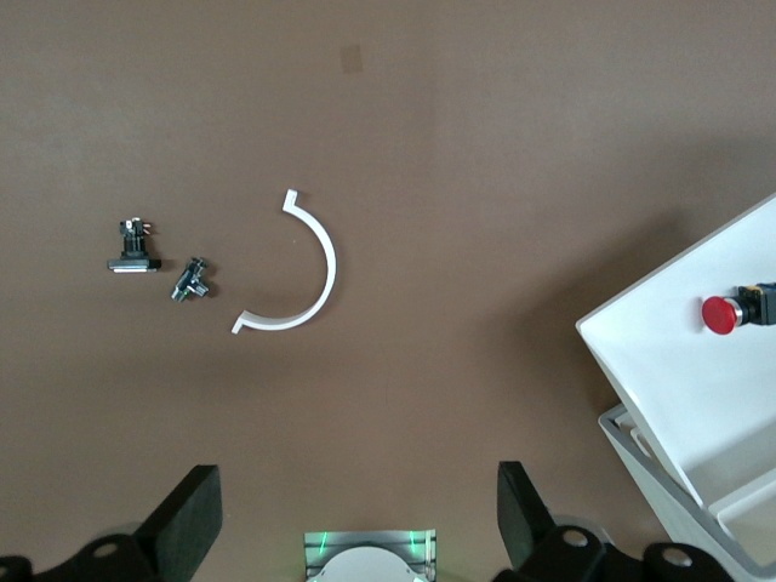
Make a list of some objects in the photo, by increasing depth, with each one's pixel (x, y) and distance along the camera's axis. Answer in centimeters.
white plastic bin: [702, 401], 48.8 cm
black metal connector: [190, 281], 58.3 cm
white curved plastic part: [246, 318], 59.8 cm

